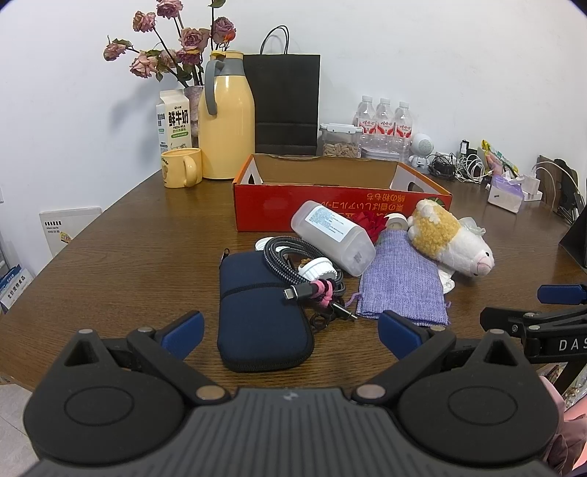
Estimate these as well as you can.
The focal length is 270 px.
* **the spot at x=101, y=124 depth estimate (mm):** 737
* **farther from lens, the spot at x=255, y=176 or the spot at x=111, y=170:** spot at x=111, y=170
* **the spot at x=378, y=299 camera range (mm):** 250
* **depth reading for the spot at x=500, y=190 (mm):** 554
* **est. distance the spot at x=166, y=244 to the spot at x=500, y=190 (mm):** 761
* **the spot at x=111, y=170 ↔ the spot at x=255, y=176 distance (mm):** 677
